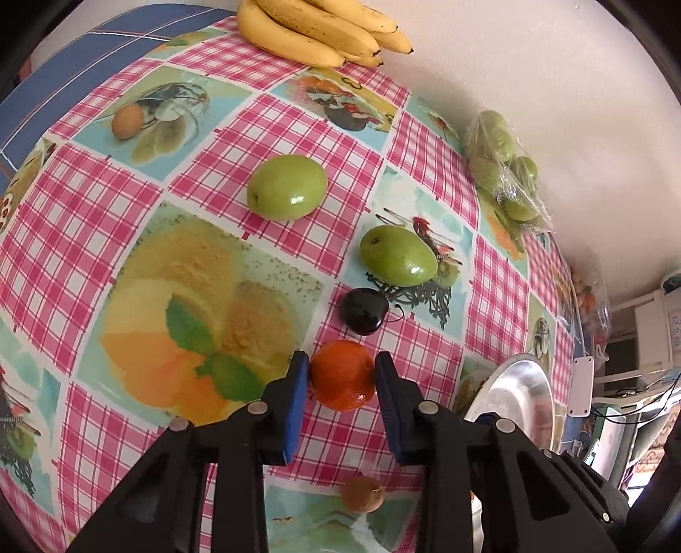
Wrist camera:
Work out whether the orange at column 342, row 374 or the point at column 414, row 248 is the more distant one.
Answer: the point at column 414, row 248
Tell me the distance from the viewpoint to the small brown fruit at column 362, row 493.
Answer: 11.4 cm
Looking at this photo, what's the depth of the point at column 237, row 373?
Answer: 12.4 cm
